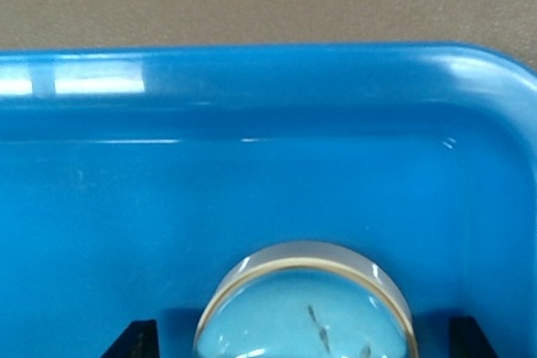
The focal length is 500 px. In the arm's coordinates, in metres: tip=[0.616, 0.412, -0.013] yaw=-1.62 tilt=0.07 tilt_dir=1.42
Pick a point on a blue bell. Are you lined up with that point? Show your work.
Blue bell: at (304, 336)
Going straight down, the gripper lands at: (304, 326)
Error right in the picture ≈ 0.007 m
Error up in the picture ≈ 0.021 m, ignoring height (the point only appears below the landing spot because of the viewpoint)
Picture right, in the arm's axes = (cos(yaw), sin(yaw)) = (cos(-1.62), sin(-1.62)) = (-0.049, -0.999)
Picture up, in the arm's axes = (-sin(yaw), cos(yaw)) = (0.999, -0.049)
Move = error right × picture right + error up × picture up = 0.007 × (-0.049, -0.999) + 0.021 × (0.999, -0.049) = (0.021, -0.008) m
Target = tip + move = (0.616, 0.412) + (0.021, -0.008) = (0.637, 0.404) m
Distance to move = √(0.021² + (-0.008)²) = 0.022 m
Lined up (within 0.02 m)? 0.022 ≥ 0.02, so no
